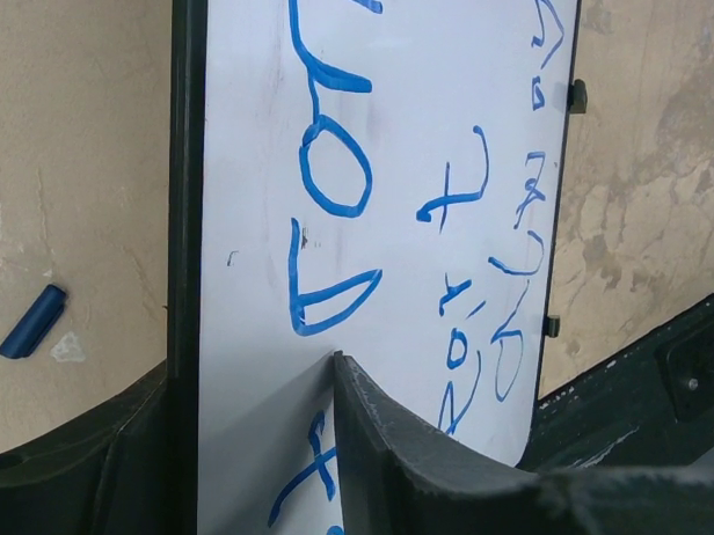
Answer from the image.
Am I, at my fingertips, closer than 40 cm to the small blue marker cap? Yes
How far must the arm move sideways so the gripper is aligned with the whiteboard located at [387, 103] in cm? Reply in plain English. The lateral move that lines the hand up with the whiteboard is 4 cm right.
How far should I advance the hand so its fingertips are level with the whiteboard in cm? Reply in plain English. Looking down the gripper's axis, the fingertips are behind the whiteboard by 7 cm.
